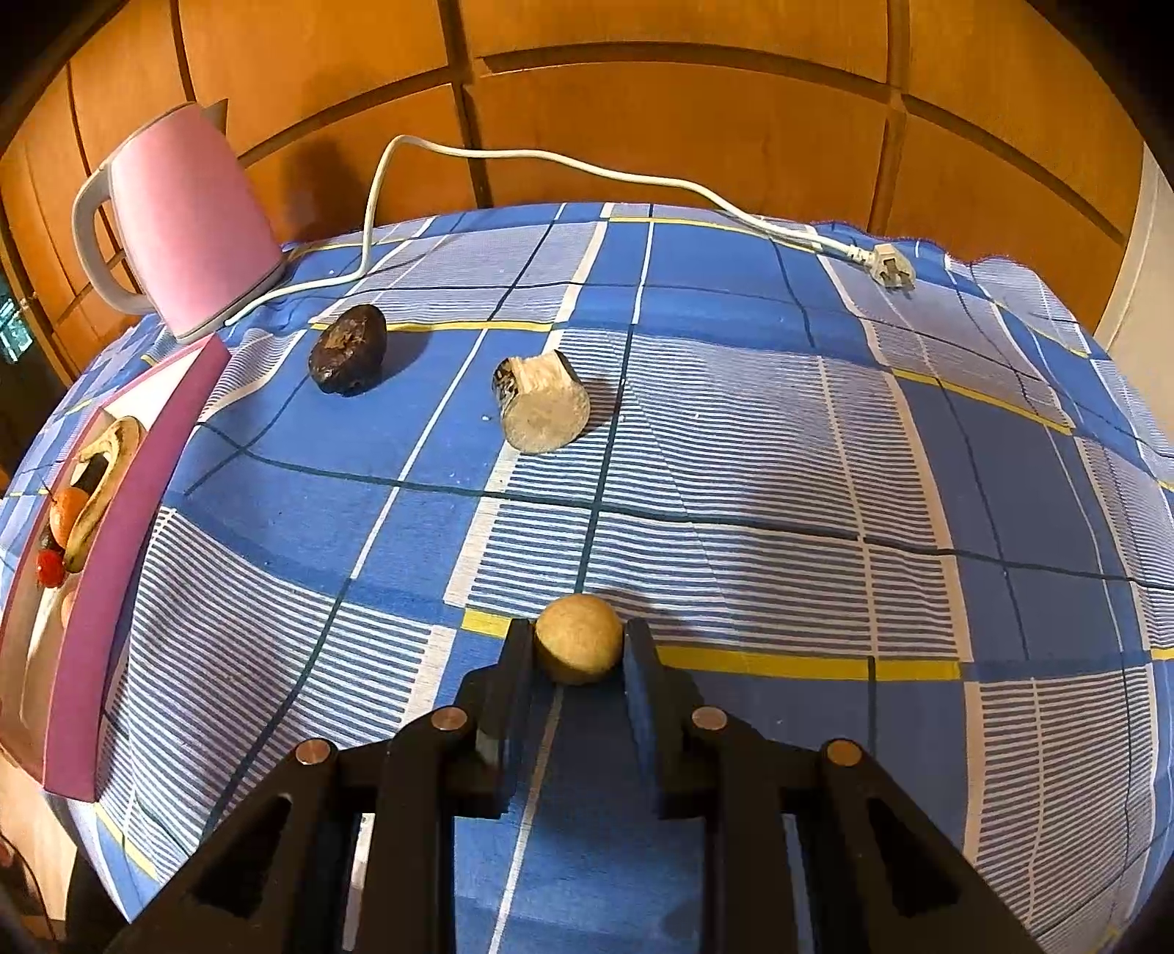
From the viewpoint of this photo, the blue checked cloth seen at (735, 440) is sixteen centimetres away.
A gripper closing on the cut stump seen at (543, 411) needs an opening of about three centimetres.
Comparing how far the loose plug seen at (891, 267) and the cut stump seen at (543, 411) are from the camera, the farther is the loose plug.
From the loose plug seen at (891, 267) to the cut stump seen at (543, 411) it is twenty-eight centimetres.
